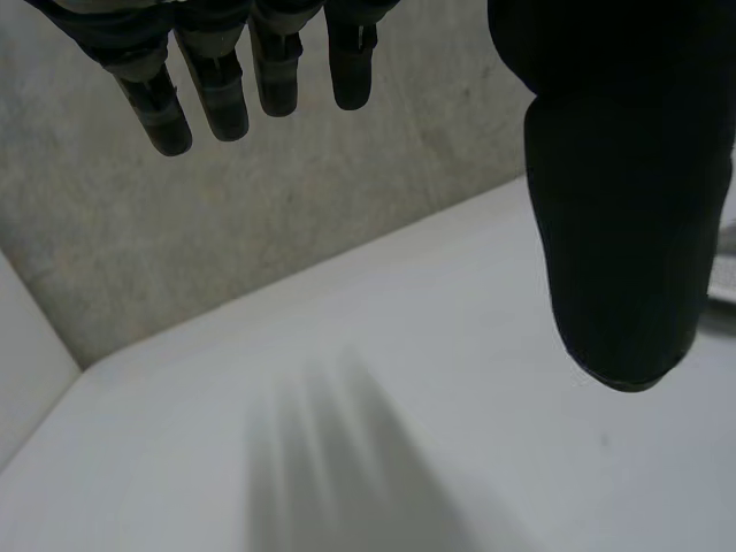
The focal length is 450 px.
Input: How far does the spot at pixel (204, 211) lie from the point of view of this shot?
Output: 622 mm.
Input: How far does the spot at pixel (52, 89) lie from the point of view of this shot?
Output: 544 mm.
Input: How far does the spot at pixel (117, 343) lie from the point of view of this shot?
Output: 633 mm.
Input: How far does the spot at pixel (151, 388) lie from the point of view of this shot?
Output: 441 mm.
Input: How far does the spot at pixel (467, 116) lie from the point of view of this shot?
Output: 685 mm.
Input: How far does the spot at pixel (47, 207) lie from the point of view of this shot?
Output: 574 mm.
